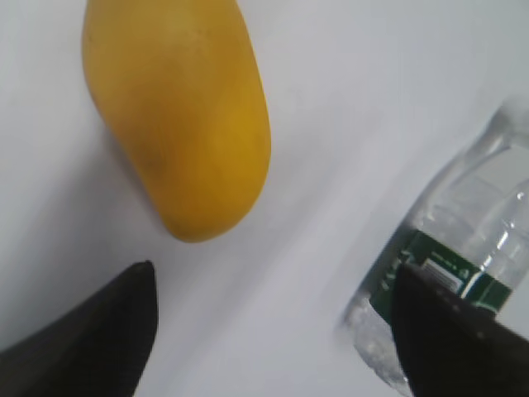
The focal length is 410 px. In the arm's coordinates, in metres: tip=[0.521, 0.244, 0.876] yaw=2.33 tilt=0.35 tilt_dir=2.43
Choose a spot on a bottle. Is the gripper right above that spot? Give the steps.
Bottle: pixel (464, 231)
Going straight down, the gripper lands at: (224, 225)
Gap right in the picture ≈ 0.132 m
Gap up in the picture ≈ -0.022 m
Picture right, in the arm's axes = (cos(yaw), sin(yaw)) = (cos(2.33), sin(2.33)) = (-0.688, 0.725)
Picture up, in the arm's axes = (-sin(yaw), cos(yaw)) = (-0.725, -0.688)
Move = gap right × picture right + gap up × picture up = 0.132 × (-0.688, 0.725) + (-0.022) × (-0.725, -0.688) = (-0.075, 0.111) m
New position = tip + move = (0.521, 0.244) + (-0.075, 0.111) = (0.446, 0.355) m
Distance to move = √((-0.075)² + 0.111²) = 0.134 m
Lined up (within 0.02 m)? 0.134 ≥ 0.02, so no
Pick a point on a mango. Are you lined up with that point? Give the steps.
Mango: pixel (171, 72)
Going straight down, the gripper lands at: (224, 225)
Gap right in the picture ≈ -0.019 m
Gap up in the picture ≈ 0.063 m
Picture right, in the arm's axes = (cos(yaw), sin(yaw)) = (cos(2.33), sin(2.33)) = (-0.688, 0.725)
Picture up, in the arm's axes = (-sin(yaw), cos(yaw)) = (-0.725, -0.688)
Move = gap right × picture right + gap up × picture up = -0.019 × (-0.688, 0.725) + 0.063 × (-0.725, -0.688) = (-0.033, -0.057) m
New position = tip + move = (0.521, 0.244) + (-0.033, -0.057) = (0.488, 0.187) m
Distance to move = √((-0.033)² + (-0.057)²) = 0.066 m
Lined up (within 0.02 m)? 0.066 ≥ 0.02, so no
